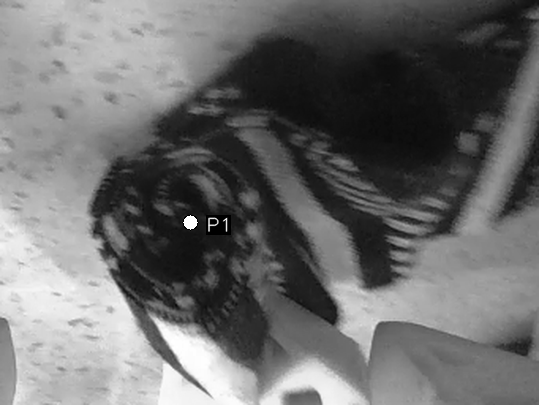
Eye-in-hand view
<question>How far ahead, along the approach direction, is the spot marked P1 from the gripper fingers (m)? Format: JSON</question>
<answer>{"estimate_m": 0.032}</answer>
